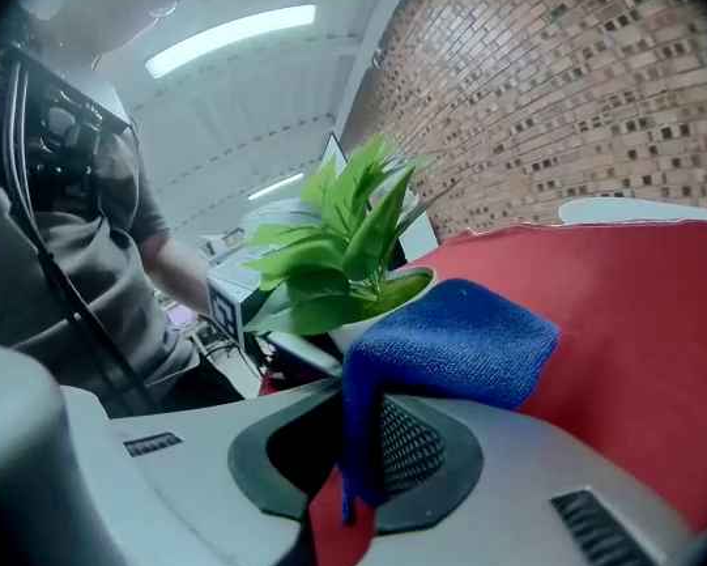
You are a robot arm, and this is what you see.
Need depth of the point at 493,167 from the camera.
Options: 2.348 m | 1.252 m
1.252 m
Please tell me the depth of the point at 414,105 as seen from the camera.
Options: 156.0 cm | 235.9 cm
156.0 cm
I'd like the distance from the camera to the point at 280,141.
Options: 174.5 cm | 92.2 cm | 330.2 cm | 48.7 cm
330.2 cm
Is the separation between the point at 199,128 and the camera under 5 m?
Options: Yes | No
Yes
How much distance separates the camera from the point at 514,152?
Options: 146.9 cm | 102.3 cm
102.3 cm
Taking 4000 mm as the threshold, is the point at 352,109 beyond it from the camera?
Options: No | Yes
No
